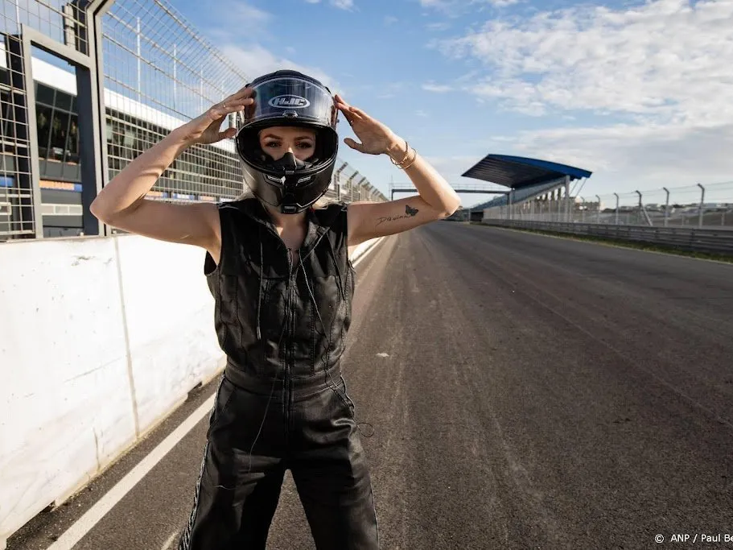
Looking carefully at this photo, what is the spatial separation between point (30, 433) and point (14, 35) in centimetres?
216

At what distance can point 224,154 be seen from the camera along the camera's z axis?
6.07 metres

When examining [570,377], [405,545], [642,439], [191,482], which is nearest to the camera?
[405,545]

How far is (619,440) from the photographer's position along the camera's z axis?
11.8ft

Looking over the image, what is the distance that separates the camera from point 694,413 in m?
4.06

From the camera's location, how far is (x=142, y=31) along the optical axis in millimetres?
3873

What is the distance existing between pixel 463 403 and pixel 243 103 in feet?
11.1

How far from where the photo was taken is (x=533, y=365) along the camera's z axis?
533 centimetres

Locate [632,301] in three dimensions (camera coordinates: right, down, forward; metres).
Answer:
(4.67, 0.47, 8.81)

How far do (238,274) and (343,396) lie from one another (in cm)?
60

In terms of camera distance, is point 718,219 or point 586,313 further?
point 718,219

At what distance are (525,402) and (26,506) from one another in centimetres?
362

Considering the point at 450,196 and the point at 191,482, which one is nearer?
the point at 450,196

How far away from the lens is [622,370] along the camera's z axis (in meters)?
5.16

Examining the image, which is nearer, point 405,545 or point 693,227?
point 405,545

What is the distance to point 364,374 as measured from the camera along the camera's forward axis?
5.04 m

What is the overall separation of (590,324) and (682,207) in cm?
1916

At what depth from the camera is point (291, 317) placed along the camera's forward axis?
5.66 feet

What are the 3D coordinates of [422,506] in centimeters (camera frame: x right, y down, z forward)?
(31, 129, 276)

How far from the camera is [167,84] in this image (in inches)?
174

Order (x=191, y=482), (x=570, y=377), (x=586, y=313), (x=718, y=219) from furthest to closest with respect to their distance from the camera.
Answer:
(x=718, y=219) > (x=586, y=313) > (x=570, y=377) > (x=191, y=482)

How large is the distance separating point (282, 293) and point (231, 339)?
253mm

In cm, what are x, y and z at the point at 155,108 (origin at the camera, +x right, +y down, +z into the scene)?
(-182, -144, 421)
